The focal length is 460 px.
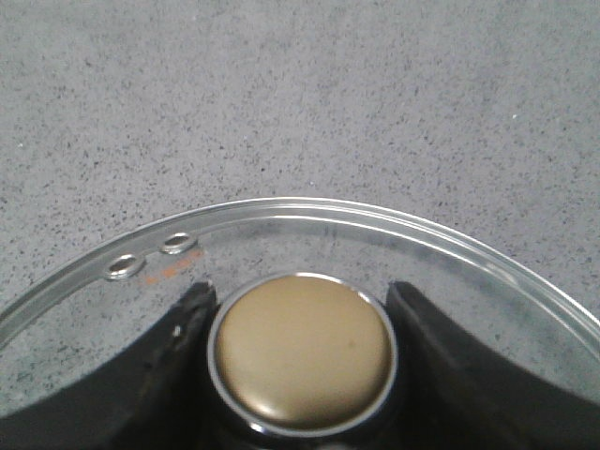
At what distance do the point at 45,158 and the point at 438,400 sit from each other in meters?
0.276

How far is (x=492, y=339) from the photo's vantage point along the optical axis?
21.5 cm

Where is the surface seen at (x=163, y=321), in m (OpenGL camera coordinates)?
(-0.027, -0.023, -0.092)

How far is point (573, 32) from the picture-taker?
0.384m

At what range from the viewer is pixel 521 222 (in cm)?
25.8

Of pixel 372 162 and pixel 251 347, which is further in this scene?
pixel 372 162

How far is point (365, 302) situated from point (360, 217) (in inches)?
5.83

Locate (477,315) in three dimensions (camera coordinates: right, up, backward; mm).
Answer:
(84, -52, -222)

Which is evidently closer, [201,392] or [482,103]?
[201,392]

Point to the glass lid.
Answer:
(449,254)

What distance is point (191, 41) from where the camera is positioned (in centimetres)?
36.4

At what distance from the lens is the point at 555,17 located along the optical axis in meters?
0.399

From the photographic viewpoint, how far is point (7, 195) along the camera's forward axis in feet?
0.864

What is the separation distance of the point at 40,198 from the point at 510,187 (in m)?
0.270

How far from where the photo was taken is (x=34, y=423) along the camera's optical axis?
0.203 ft

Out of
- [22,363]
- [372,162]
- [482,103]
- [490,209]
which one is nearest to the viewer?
[22,363]

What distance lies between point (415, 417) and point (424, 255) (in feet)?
0.522

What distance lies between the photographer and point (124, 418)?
0.208 ft
